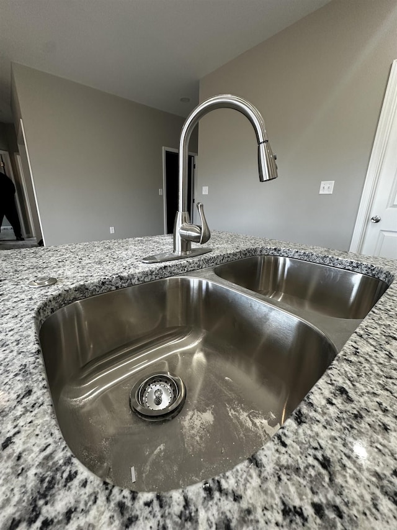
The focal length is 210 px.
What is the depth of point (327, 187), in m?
1.792
